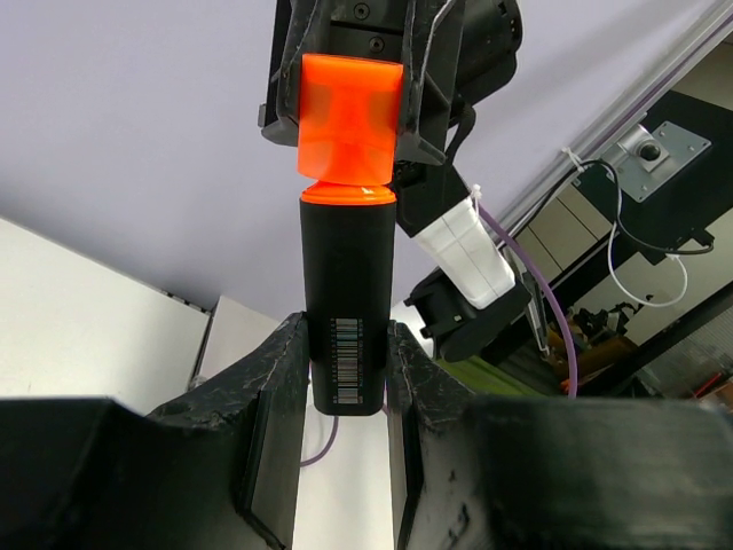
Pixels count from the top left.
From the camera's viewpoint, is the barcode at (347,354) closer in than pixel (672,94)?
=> yep
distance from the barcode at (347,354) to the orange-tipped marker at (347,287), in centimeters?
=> roughly 2.7 centimeters
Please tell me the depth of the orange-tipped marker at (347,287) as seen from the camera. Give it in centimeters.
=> roughly 13.2 centimeters
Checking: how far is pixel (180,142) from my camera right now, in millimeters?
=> roughly 630 millimeters
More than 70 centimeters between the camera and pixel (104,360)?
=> nope
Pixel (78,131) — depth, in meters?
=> roughly 0.607 meters
